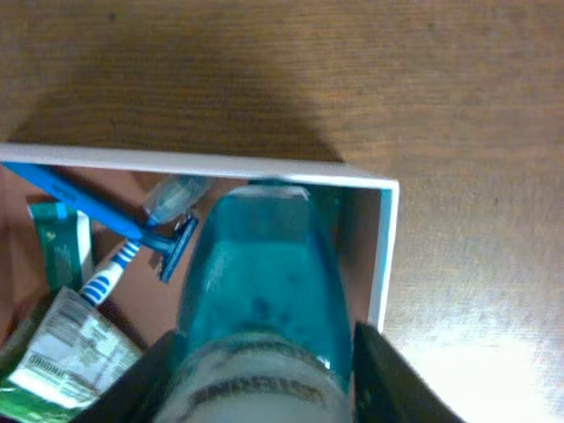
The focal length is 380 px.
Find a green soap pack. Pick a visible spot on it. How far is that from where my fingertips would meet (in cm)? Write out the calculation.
Where the fingertips would meet: at (250, 350), depth ~ 9.5 cm
Green soap pack: at (62, 222), depth ~ 21.0 cm
Ahead = object depth - fingertip depth = 21.0 - 9.5 = 11.5 cm
Right of the fingertips ~ -10.4 cm
Down from the fingertips ~ -2.8 cm
Straight-line distance = sqrt(ahead**2 + right**2 + down**2) = sqrt(11.5**2 + (-10.4)**2 + (-2.8)**2) = 15.8 cm
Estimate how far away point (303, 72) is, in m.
0.20
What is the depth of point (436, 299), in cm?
21.1
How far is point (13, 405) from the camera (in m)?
0.15
